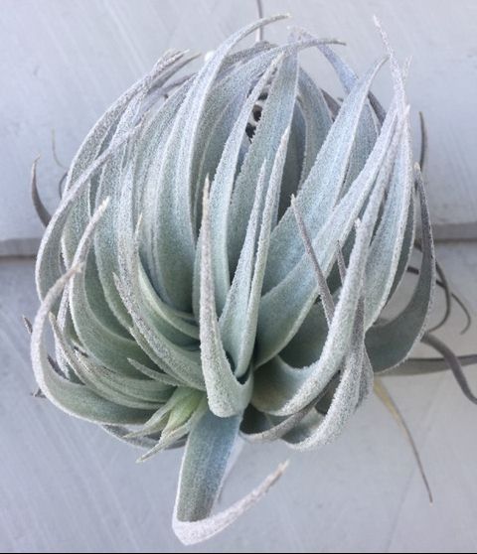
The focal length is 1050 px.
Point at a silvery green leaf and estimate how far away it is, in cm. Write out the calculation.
Pixel: (212, 343)
Edge pixels: (206, 186), (228, 416)
Apparent size = √((228 − 206)² + (416 − 186)²) = 231 px
True size ≈ 6.0 cm
Distance = focal length × true size / apparent size = 1050 × 6.0 / 231 = 27.3 cm
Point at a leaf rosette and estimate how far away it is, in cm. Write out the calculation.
Pixel: (231, 259)
Edge pixels: (143, 458), (334, 41)
Apparent size = √((334 − 143)² + (458 − 41)²) = 459 px
True size ≈ 12.9 cm
Distance = focal length × true size / apparent size = 1050 × 12.9 / 459 = 29.5 cm
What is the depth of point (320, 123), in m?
0.318
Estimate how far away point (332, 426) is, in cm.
27.1
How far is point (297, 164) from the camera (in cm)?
32.7
